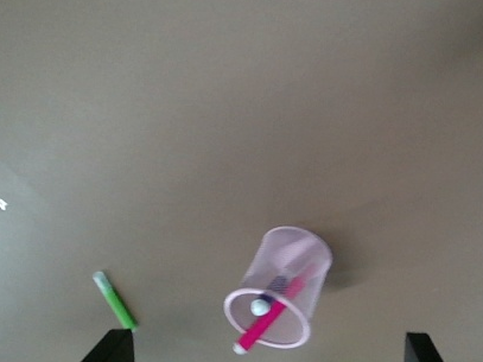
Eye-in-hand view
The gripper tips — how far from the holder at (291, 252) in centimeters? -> 31.6
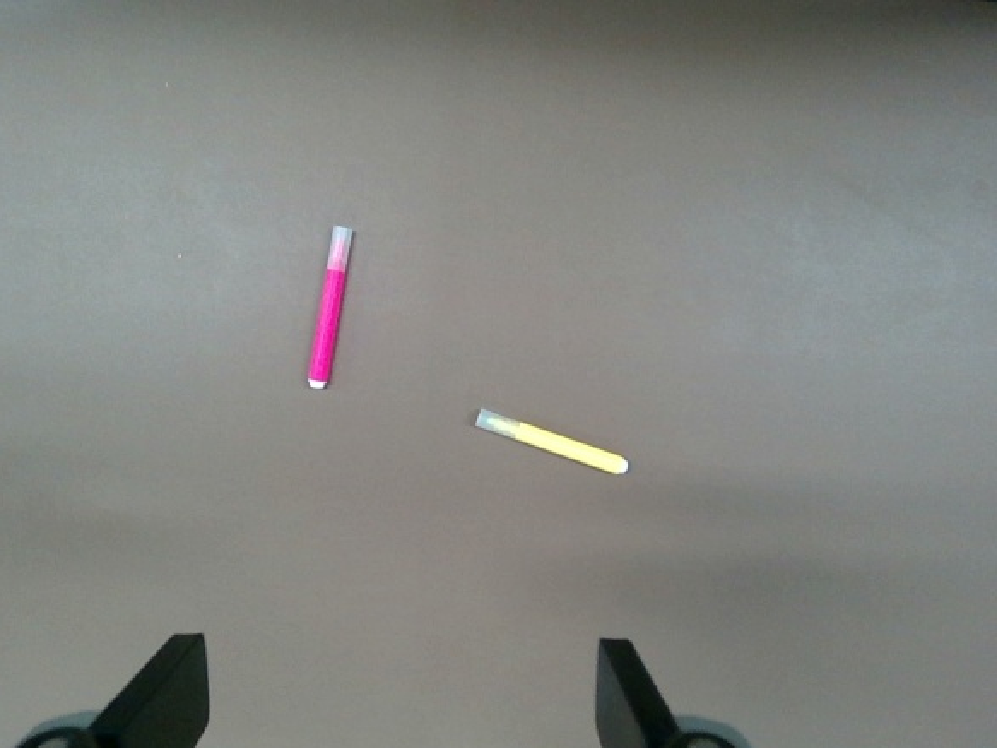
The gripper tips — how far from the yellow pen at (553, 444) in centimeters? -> 41.0
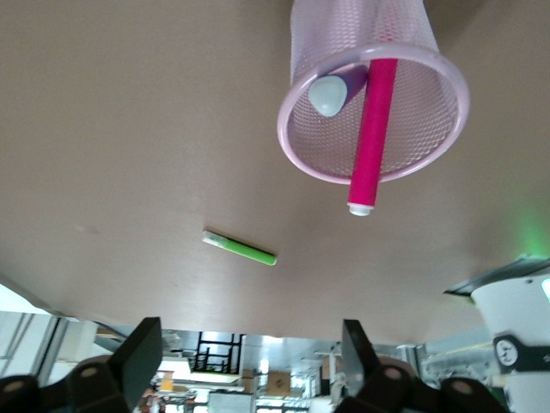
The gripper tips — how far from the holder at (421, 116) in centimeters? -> 14.1
